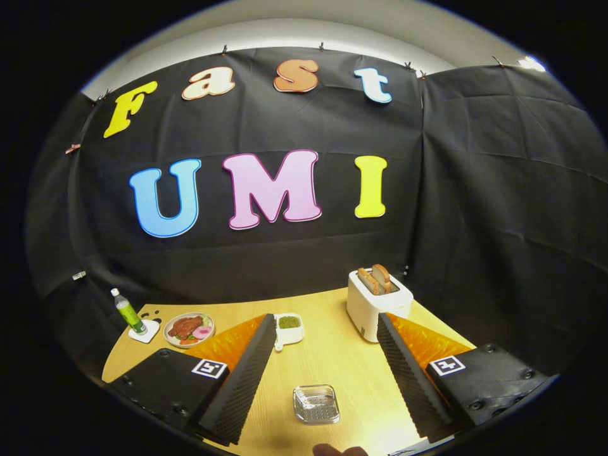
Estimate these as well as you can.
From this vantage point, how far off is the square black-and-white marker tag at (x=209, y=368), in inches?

Approximately 2.4 inches.

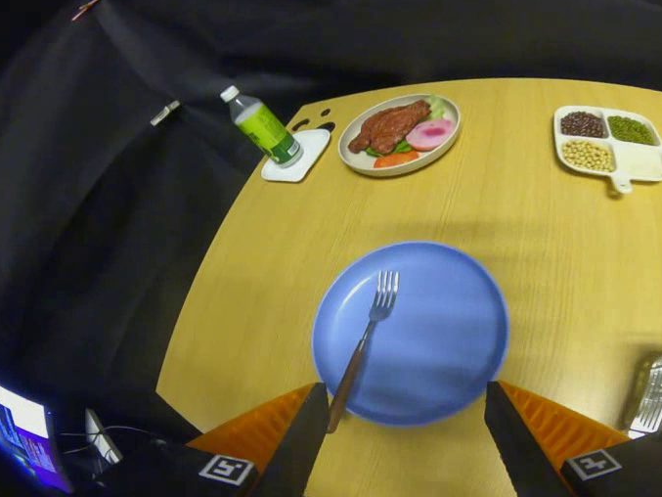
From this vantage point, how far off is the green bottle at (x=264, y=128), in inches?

Approximately 20.3 inches.

